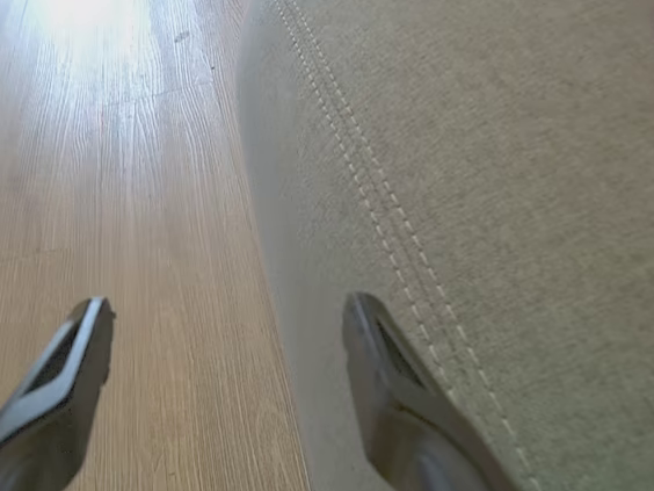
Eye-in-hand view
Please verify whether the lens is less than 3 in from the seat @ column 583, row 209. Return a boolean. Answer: False
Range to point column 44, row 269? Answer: 24.0 in.
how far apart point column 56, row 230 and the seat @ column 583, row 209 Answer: 24.6 in.
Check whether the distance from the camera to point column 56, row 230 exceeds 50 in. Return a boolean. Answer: False
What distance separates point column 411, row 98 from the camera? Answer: 8.3 in.
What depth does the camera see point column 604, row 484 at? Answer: 5.0 in.
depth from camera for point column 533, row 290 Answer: 6.0 in.
